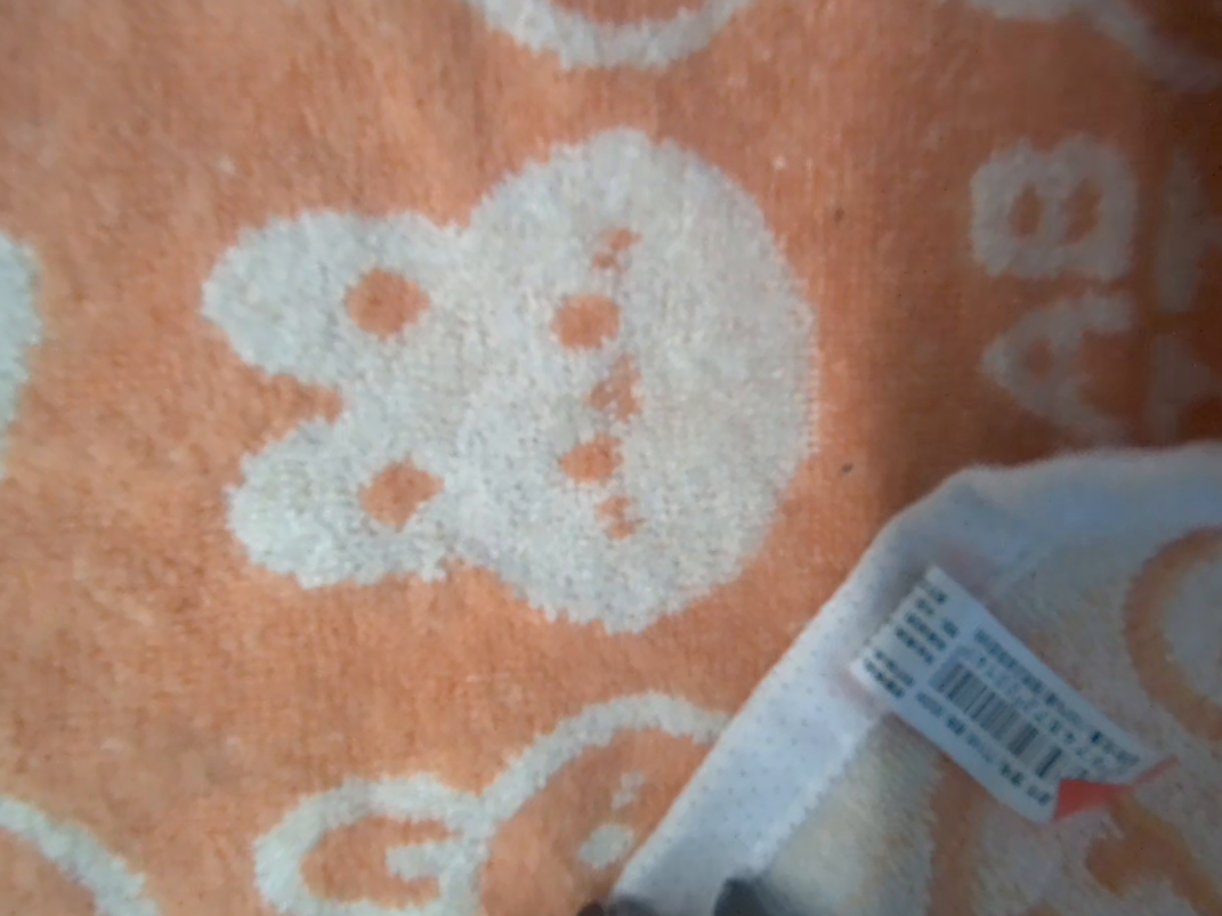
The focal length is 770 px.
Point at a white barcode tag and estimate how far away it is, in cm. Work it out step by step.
Location: (948, 664)
Opposite edges: (959, 763), (1044, 663)
Size in pixels = sqrt((1044 - 959)^2 + (763 - 663)^2) = 131 px
True size ≈ 1.6 cm
Depth = focal length * true size / size in pixels = 770 * 1.6 / 131 = 9.4 cm
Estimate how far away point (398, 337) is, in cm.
8.3
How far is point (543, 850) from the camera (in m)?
0.093
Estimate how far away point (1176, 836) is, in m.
0.104
